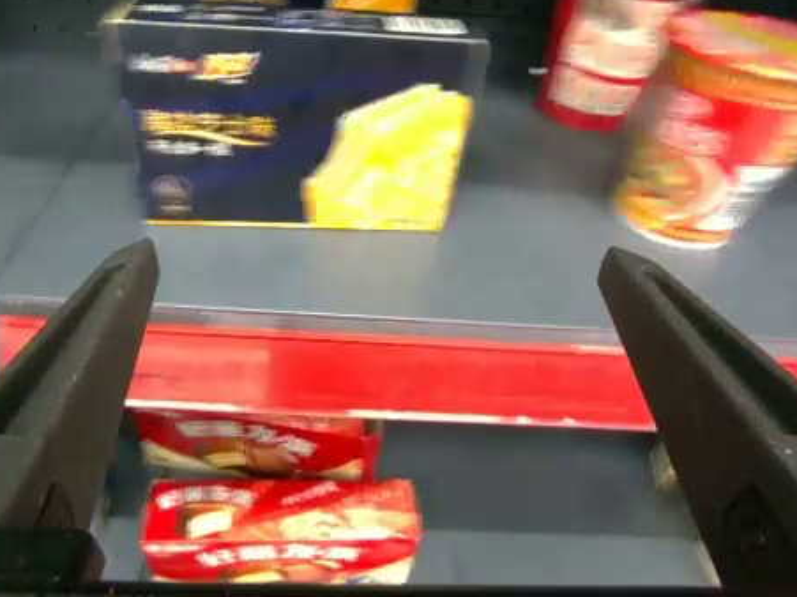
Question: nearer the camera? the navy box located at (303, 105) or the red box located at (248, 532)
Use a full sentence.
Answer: Comparing the navy box located at (303, 105) and the red box located at (248, 532), the smaller distance from the camera belongs to the navy box.

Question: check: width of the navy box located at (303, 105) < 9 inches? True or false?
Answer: true

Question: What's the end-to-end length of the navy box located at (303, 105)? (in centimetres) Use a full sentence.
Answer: The estimate for the length of the navy box located at (303, 105) is 15.5 centimetres.

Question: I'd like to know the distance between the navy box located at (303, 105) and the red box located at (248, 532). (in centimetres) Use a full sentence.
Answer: The segment joining the navy box located at (303, 105) and the red box located at (248, 532) has a length of 37.8 centimetres.

